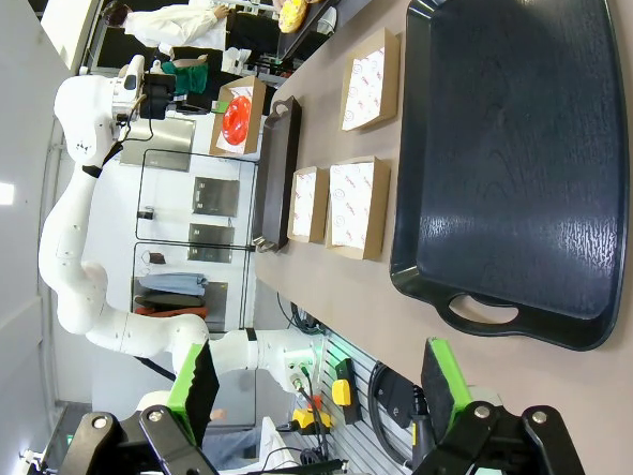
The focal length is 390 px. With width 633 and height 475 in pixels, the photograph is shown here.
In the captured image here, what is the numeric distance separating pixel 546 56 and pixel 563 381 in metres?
0.276

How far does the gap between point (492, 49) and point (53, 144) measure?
12.715 feet

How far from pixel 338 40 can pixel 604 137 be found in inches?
24.21

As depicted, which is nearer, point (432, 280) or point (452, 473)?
point (452, 473)

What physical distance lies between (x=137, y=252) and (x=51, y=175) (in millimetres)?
1202

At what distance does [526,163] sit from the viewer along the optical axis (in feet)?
0.999

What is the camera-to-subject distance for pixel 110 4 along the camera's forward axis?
1859 millimetres

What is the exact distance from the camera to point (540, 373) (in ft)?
0.891

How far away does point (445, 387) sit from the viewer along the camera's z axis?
10.4cm

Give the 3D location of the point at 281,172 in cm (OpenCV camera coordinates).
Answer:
(-8.9, -16.4, 96.7)

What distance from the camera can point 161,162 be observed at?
12.357 ft

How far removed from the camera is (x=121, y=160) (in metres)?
3.582

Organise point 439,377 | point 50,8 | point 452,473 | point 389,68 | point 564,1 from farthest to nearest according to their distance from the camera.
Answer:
point 50,8
point 389,68
point 564,1
point 439,377
point 452,473

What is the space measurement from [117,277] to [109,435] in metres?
4.107

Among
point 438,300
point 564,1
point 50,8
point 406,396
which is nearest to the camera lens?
point 564,1

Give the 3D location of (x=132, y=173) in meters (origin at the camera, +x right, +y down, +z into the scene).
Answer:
(-1.883, -0.661, 3.644)

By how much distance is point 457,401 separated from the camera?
94 mm

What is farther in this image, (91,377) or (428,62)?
(91,377)

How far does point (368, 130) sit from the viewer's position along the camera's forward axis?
1.928 ft

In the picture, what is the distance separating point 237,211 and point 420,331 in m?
3.845

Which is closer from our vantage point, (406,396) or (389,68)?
(389,68)

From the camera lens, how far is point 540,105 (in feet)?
0.949

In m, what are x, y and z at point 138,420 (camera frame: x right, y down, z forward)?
(-0.048, 0.050, 0.090)
